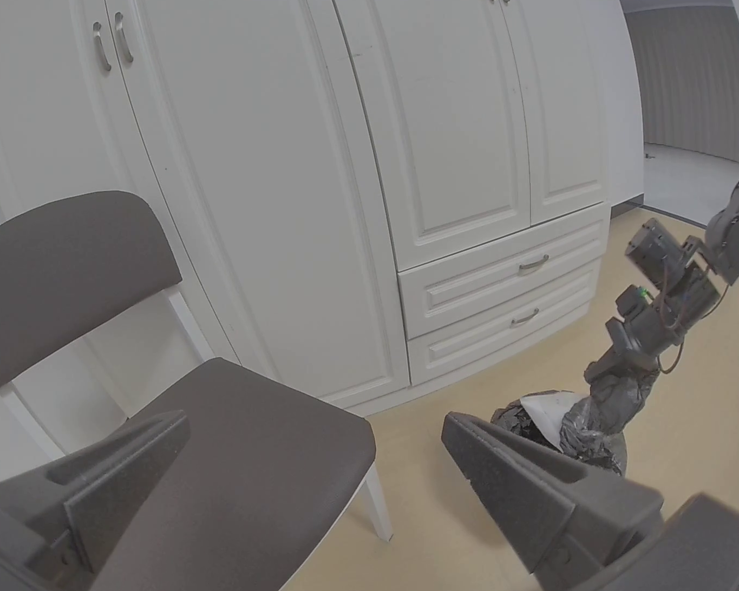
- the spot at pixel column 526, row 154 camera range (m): 0.61
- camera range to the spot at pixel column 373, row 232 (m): 0.56
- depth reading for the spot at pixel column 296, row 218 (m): 0.50
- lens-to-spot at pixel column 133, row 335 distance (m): 0.48
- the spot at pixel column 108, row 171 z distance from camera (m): 0.34
